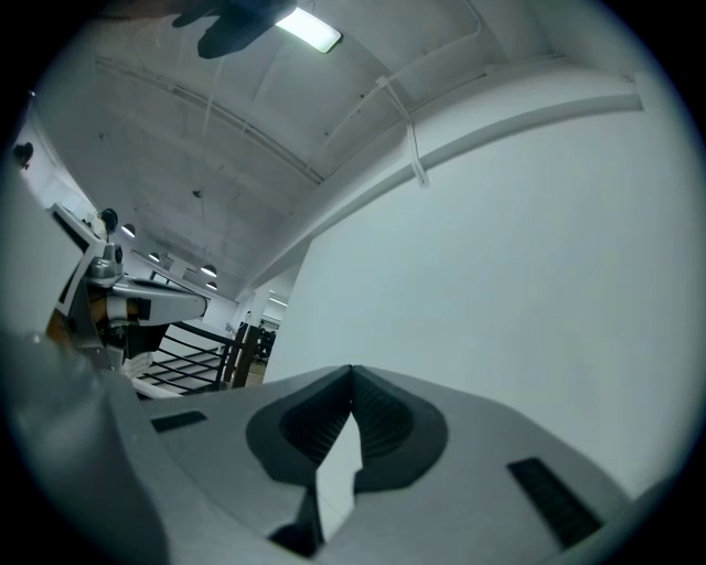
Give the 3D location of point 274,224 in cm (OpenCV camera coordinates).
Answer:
(-184.6, -132.6, 344.9)

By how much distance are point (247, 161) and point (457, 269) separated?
10.939ft

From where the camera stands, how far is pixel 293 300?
1.157 m

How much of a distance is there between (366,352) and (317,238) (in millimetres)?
1109

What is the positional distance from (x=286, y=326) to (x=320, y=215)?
100.1 centimetres

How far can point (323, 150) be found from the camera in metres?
1.773

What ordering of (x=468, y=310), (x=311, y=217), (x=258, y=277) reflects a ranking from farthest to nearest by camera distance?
(x=258, y=277), (x=311, y=217), (x=468, y=310)

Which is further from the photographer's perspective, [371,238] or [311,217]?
[311,217]

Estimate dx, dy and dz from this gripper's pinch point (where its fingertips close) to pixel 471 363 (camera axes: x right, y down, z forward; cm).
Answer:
(25.2, 11.7, 18.2)

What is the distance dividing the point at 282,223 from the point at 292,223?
3.762ft

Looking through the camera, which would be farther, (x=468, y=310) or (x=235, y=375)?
(x=235, y=375)

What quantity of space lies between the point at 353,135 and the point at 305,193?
1403 millimetres

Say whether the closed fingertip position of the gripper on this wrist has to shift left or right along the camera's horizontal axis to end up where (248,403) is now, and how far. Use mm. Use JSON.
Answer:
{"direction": "left", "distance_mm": 38}

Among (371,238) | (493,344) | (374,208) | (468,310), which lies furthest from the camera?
(374,208)

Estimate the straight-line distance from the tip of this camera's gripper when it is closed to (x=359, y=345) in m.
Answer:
0.461

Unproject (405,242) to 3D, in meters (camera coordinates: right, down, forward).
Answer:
(0.187, -0.152, 0.599)

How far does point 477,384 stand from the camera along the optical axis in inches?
10.25

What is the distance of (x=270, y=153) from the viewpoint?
5.992 feet

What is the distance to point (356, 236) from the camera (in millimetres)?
883

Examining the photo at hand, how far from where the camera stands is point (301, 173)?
6.932 feet

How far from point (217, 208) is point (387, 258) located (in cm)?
454.4

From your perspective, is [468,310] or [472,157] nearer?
[468,310]

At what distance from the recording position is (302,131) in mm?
1588

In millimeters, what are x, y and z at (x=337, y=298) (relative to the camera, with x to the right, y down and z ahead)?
(-85, 73, 764)

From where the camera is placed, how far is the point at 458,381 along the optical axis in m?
0.290

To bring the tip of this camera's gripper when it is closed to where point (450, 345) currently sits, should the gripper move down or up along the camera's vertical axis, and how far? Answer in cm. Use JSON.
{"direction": "down", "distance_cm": 9.2}

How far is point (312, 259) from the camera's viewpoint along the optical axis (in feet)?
4.023
